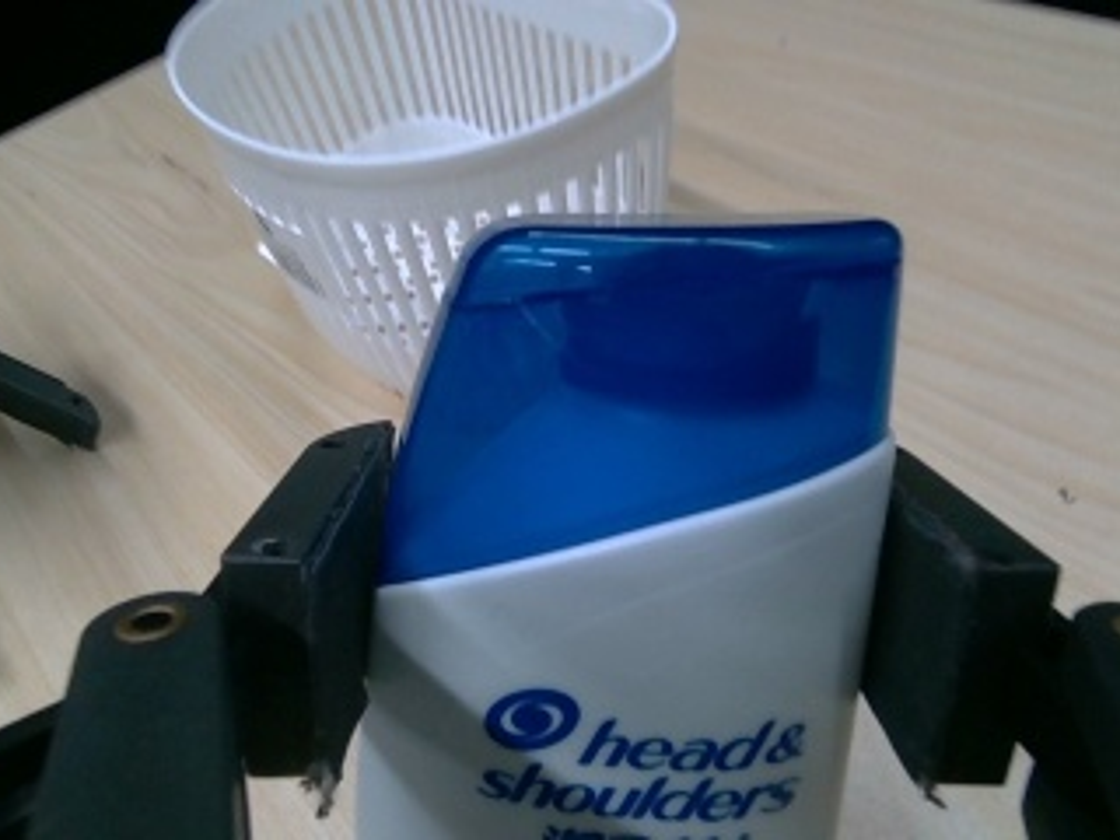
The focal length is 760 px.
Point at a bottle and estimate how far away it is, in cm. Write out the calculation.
Location: (645, 453)
Endpoints: (388, 524), (878, 535)
Size in pixels = sqrt((878 - 388)^2 + (535 - 524)^2) = 490 px
Actual size: about 5.0 cm
Distance = focal length * actual size / size in pixels = 760 * 5.0 / 490 = 7.8 cm
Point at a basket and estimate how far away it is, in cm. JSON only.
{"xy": [407, 117], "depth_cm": 30.4}
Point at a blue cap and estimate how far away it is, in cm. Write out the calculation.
Location: (656, 376)
Endpoints: (640, 222), (640, 526)
Size in pixels = 526 - 222 = 304 px
Actual size: about 2.9 cm
Distance = focal length * actual size / size in pixels = 760 * 2.9 / 304 = 7.2 cm
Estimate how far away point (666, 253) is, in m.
0.07
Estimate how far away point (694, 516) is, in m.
0.07
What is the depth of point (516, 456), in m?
0.07
